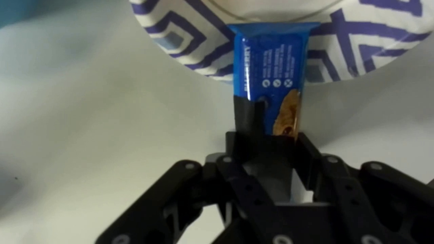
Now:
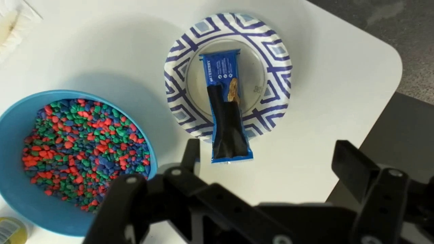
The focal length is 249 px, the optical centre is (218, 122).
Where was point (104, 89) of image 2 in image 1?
out of view
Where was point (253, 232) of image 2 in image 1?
on the gripper
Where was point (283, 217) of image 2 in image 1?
on the gripper
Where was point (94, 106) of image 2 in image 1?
out of view
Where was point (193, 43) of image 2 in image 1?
out of view
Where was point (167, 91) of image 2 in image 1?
out of view
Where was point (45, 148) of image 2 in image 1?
out of view
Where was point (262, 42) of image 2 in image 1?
out of view
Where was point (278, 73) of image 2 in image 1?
out of view
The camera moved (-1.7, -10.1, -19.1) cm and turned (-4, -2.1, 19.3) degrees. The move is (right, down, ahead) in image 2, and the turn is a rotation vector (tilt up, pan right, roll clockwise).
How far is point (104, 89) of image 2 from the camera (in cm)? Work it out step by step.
Same point in image 1: out of view, so can't triangulate
Depth by eye ≈ 30.8 cm
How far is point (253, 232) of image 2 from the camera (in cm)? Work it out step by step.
Same point in image 1: it moves with the camera, so can't triangulate
Depth by eye ≈ 7.2 cm
